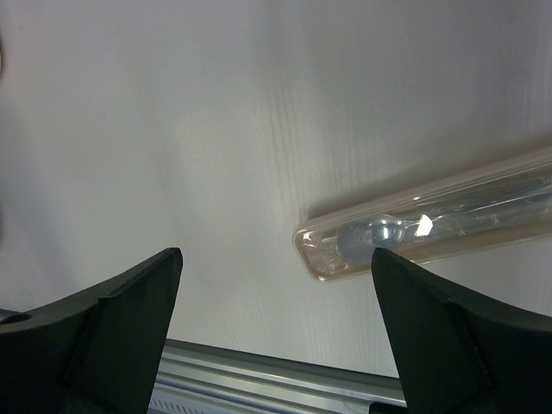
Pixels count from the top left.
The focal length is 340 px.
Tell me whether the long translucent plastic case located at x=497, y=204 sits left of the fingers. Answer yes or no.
no
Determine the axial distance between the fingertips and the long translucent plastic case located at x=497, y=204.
0.053 m
